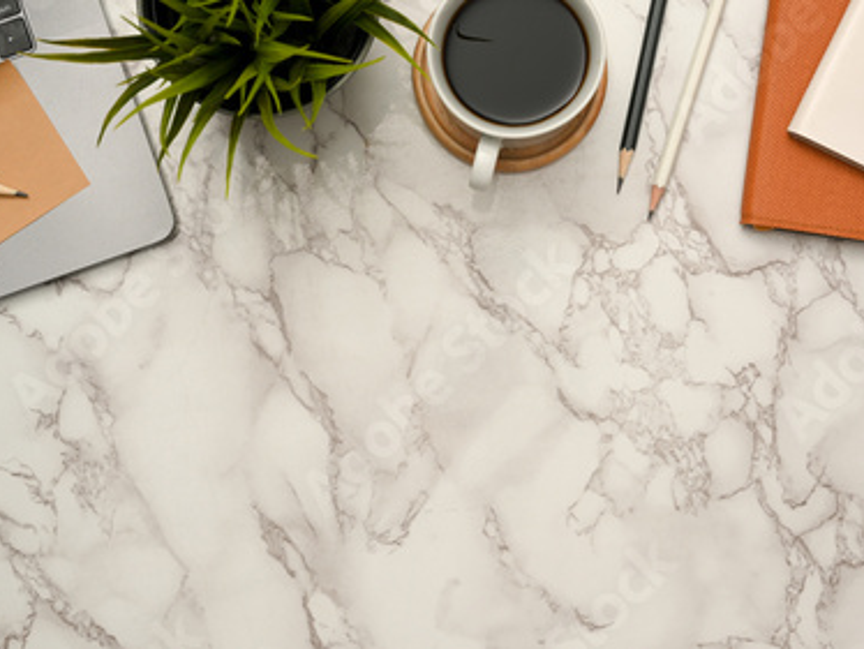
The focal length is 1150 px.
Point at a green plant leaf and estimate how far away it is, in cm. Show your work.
Location: (195, 79)
Edge pixels: (144, 102), (234, 61)
Span in the image = √((234 - 144)² + (102 - 61)²) = 99 px
True span ≈ 4.1 cm
Distance = focal length · true span / span in the image = 1150 · 4.1 / 99 = 47.6 cm
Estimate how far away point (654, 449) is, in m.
0.579
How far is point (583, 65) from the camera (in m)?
0.531
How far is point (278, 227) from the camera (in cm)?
58.1
